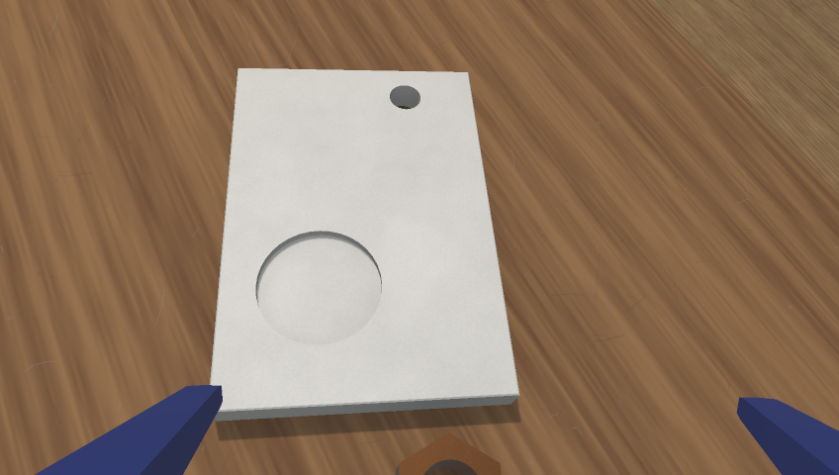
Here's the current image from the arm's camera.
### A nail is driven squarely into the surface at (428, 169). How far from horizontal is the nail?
90 deg

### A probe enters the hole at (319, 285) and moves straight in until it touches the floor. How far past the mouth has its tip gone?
0.3 cm

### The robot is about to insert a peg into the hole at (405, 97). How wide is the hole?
1.4 cm

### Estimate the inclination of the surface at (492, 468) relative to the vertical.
90 deg

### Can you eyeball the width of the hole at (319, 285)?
4.5 cm

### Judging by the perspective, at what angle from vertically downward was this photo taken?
30 deg

